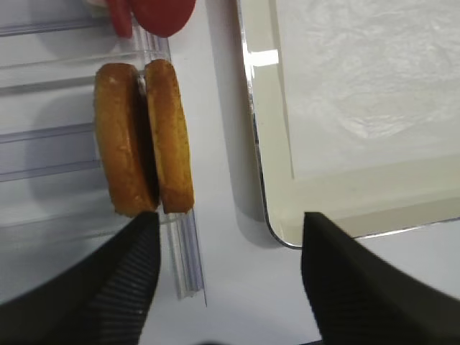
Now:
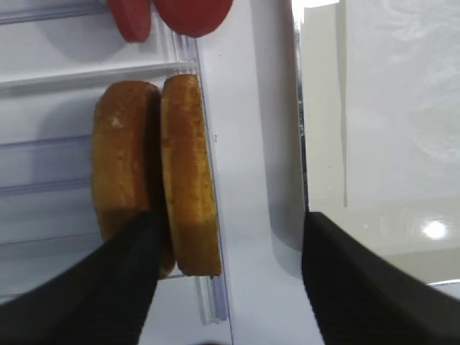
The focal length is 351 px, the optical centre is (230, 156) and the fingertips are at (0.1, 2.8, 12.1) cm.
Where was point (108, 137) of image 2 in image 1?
[107, 89]
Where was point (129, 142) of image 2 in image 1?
[123, 93]
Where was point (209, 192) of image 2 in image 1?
[183, 124]
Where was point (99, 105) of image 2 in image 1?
[99, 72]
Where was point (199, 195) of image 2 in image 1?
[176, 125]
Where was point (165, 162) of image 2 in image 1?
[150, 104]
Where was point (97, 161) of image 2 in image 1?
[99, 105]
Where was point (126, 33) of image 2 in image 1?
[117, 26]
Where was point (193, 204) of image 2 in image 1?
[172, 131]
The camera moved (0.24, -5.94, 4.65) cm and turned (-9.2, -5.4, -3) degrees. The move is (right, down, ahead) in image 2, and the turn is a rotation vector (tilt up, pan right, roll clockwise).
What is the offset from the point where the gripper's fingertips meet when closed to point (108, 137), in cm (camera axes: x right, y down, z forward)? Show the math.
Match in image 1: (107, 89)
Lens distortion: small
Without the rotation = (107, 89) rotated by (9.2, 5.4, 3) degrees = (144, 25)
Disparity in y = 25 - 137 = -112 px
Pixels from centre = 25 - 156 = -131 px
Depth = (focal length · move down - pixels from centre · move ahead) / disparity = (351 · (-5.94) - (-131) · 4.65) / (-112) = (-2084.94 - (-609.15)) / (-112) = -1475.79 / (-112) = 13.2 cm
Right of the camera = (x - centre x) · depth / focal length = (108 - 230) · 13.2 / 351 = -4.6 cm
Down from the camera = (y - centre y) · depth / focal length = (137 - 156) · 13.2 / 351 = -0.7 cm
Offset = (right, down, depth) - fingertips = (-4.6, -0.7, 13.2) - (0.1, 2.8, 12.1) = (-4.7, -3.5, 1.1) cm
Is that point where the fingertips would close? no
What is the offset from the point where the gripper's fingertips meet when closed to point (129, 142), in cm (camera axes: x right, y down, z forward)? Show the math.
Match in image 1: (123, 93)
Lens distortion: small
Without the rotation = (123, 93) rotated by (9.2, 5.4, 3) degrees = (159, 30)
Disparity in y = 30 - 142 = -112 px
Pixels from centre = 30 - 156 = -126 px
Depth = (focal length · move down - pixels from centre · move ahead) / disparity = (351 · (-5.94) - (-126) · 4.65) / (-112) = (-2084.94 - (-585.9)) / (-112) = -1499.04 / (-112) = 13.4 cm
Right of the camera = (x - centre x) · depth / focal length = (129 - 230) · 13.4 / 351 = -3.9 cm
Down from the camera = (y - centre y) · depth / focal length = (142 - 156) · 13.4 / 351 = -0.5 cm
Offset = (right, down, depth) - fingertips = (-3.9, -0.5, 13.4) - (0.1, 2.8, 12.1) = (-4.0, -3.3, 1.3) cm
Is that point where the fingertips would close? no
